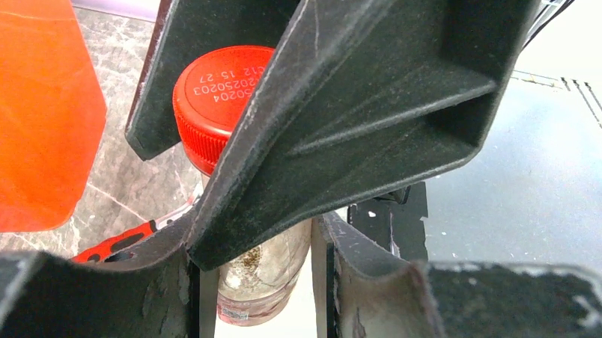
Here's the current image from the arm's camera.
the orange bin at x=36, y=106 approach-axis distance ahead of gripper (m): 0.163
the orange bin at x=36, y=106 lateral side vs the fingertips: left
